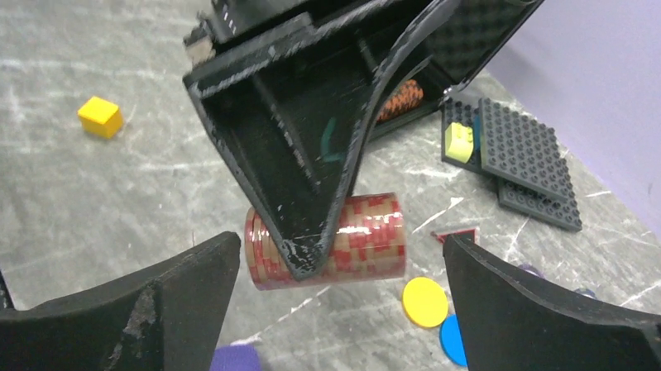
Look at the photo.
Along the approach vector, what's the offset from the TCP to the yellow disc @ (423, 302)?
~7.1cm.
Give me the side offset to the yellow disc @ (423, 302), measured from the fingertips.
Right: 7.6cm.
